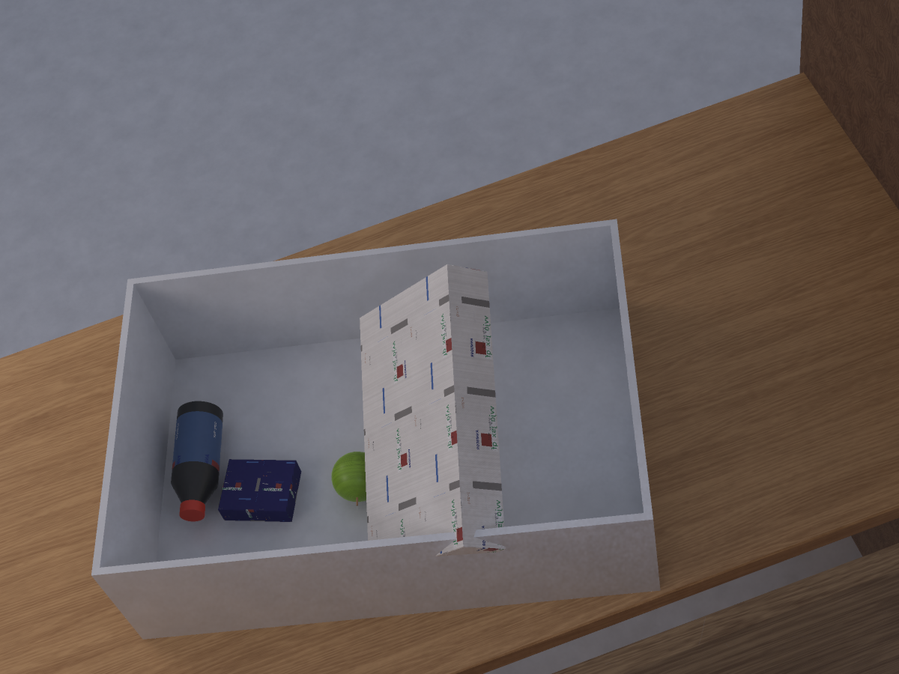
**Question:** From where this photo was taken, how far away is the surface at (357,229)?
**Answer:** 3.26 m.

**Question:** Which is nearer in depth, the surface at (324,570) or the surface at (496,195)?
**Answer:** The surface at (324,570).

**Question:** What's the distance to the bottle at pixel (196,457) from the camera position?
**Answer:** 1.79 m.

